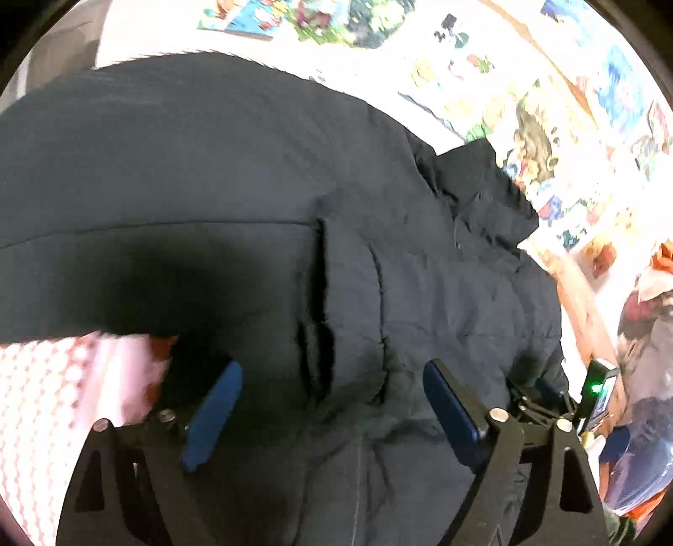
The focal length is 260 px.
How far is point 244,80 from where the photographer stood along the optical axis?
0.461 ft

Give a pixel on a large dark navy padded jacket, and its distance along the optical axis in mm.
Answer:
(261,201), 140 mm

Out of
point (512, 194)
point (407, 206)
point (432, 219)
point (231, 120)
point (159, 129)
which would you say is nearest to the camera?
point (159, 129)

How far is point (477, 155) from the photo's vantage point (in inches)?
10.65

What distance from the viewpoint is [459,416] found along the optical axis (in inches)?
3.05

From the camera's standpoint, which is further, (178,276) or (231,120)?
(231,120)

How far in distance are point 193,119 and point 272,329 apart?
0.137 meters

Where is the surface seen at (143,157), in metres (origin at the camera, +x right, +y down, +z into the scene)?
(-0.098, -0.070, 0.094)

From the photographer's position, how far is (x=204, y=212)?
0.118 metres

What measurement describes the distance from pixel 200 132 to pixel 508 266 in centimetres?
42.5

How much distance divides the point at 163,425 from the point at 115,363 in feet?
0.123

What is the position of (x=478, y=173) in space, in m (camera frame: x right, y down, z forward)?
(0.202, -0.163, 0.289)

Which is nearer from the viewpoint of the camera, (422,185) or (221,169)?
(221,169)

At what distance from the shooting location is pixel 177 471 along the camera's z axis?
1.86 inches

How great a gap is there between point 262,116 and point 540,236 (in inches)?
34.07

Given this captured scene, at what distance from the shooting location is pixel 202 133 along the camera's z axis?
12.0 cm

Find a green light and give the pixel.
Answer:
(597, 390)

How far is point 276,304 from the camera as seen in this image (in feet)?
0.431

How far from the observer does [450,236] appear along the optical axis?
293 mm
